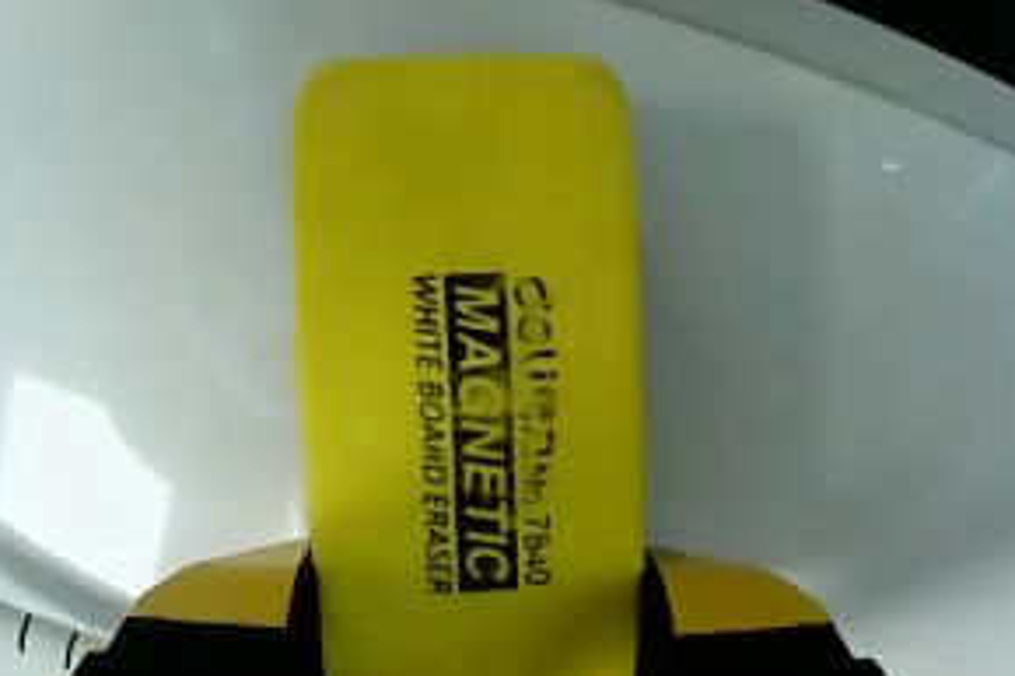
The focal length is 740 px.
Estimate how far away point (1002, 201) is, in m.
0.14
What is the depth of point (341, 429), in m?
0.09
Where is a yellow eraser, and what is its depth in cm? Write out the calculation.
Location: (467, 183)
Edges: (305, 418), (637, 404)
Span in pixels = √((637 − 305)² + (418 − 404)²) = 332 px
Actual span ≈ 4.3 cm
Depth = focal length × actual span ÷ span in pixels = 740 × 4.3 ÷ 332 = 9.6 cm
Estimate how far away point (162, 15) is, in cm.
13.5
